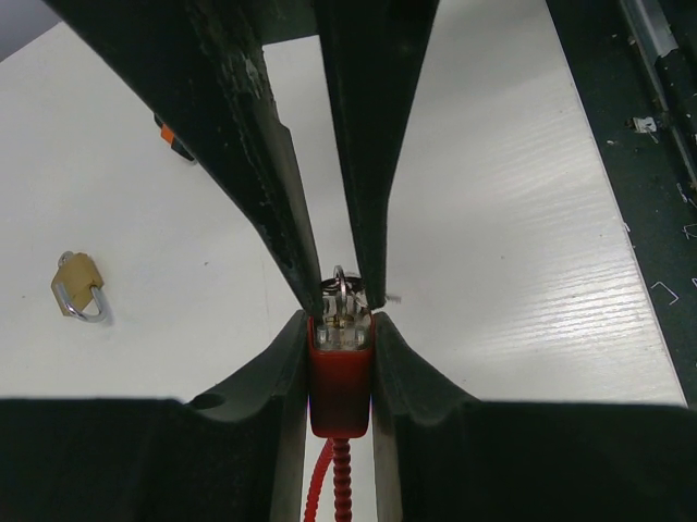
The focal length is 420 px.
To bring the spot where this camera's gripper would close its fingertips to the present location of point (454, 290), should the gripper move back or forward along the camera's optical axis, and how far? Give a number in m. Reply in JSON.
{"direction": "forward", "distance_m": 0.116}

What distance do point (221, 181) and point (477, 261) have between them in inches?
8.23

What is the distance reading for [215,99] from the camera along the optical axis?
7.0 centimetres

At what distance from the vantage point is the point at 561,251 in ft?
0.80

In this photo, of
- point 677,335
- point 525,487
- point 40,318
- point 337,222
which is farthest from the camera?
point 40,318

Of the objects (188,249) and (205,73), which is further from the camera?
(188,249)

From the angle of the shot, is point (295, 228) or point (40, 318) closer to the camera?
point (295, 228)

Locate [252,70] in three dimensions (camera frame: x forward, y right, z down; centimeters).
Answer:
(7.9, -1.8, -3.7)

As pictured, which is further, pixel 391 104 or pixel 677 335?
pixel 677 335

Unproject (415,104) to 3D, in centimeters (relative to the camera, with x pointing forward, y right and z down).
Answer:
(30.1, 4.6, -11.5)

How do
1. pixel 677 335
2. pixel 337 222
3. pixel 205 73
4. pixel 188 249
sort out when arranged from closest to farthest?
pixel 205 73 → pixel 677 335 → pixel 337 222 → pixel 188 249

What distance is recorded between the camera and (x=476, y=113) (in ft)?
0.92

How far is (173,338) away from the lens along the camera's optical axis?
35.2 cm

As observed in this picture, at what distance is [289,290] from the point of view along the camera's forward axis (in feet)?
1.03

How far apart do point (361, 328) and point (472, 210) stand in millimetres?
178

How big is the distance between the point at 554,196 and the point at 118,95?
0.44m

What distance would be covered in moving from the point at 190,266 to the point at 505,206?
0.26 meters

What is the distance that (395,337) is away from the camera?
11.7 cm

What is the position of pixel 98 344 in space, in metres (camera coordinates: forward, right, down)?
(0.387, -0.233, 0.072)

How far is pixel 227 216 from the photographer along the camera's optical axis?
0.35 m

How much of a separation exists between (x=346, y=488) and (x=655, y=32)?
29.6cm

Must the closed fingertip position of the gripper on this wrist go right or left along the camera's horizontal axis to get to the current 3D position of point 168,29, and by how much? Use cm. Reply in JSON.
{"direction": "left", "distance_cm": 2.3}

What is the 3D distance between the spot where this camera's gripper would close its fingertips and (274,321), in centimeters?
17.5

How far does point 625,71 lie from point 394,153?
265mm

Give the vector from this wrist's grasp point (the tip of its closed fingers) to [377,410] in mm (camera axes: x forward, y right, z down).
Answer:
(-41, 11, 18)

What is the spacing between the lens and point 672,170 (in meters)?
0.24

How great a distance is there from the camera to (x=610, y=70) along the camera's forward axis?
10.54 inches
